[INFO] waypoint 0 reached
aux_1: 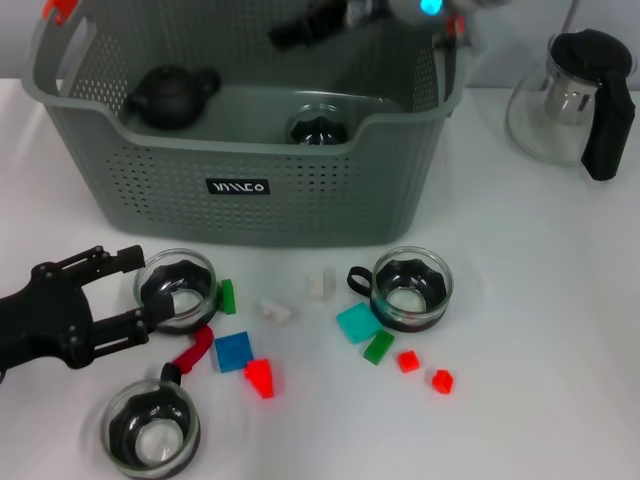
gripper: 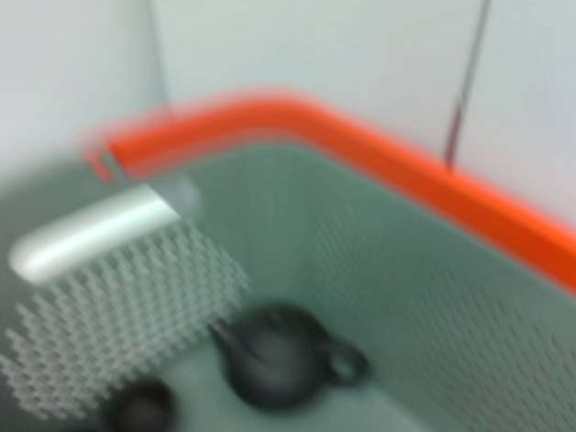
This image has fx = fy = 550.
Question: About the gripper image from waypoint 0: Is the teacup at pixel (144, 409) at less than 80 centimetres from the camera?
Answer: Yes

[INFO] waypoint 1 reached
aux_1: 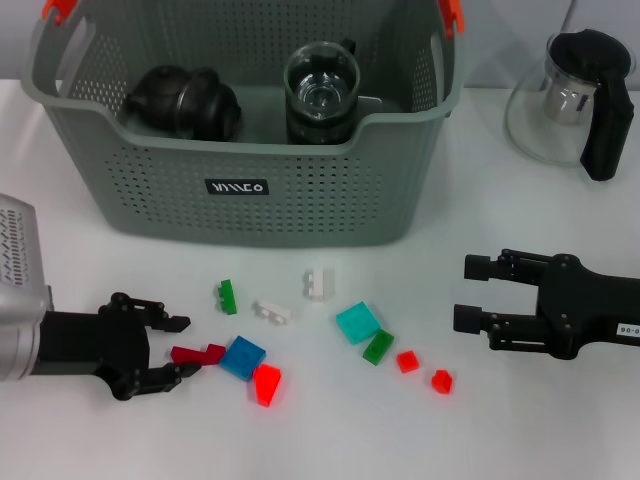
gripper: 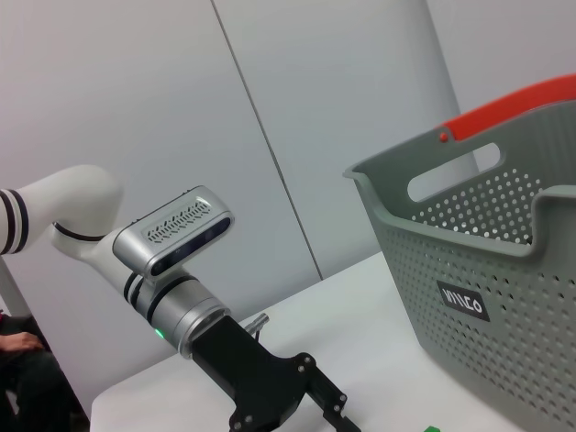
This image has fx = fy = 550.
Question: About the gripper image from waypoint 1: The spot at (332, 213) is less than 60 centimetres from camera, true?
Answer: No

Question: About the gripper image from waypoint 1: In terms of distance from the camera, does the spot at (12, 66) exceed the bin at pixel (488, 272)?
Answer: Yes

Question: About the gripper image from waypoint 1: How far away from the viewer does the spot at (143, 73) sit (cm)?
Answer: It's 77.7 centimetres away.

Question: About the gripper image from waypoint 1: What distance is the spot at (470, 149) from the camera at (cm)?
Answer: Somewhere near 59.2 centimetres.

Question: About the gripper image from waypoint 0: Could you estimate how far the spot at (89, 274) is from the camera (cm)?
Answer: 34.2 centimetres from the camera.

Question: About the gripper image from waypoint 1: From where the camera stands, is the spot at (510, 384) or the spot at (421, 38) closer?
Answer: The closer one is the spot at (510, 384).

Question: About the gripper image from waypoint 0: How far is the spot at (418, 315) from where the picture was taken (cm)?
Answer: It's roughly 35.6 centimetres from the lens.

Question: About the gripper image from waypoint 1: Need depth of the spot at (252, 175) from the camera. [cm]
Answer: Roughly 83.5 centimetres.

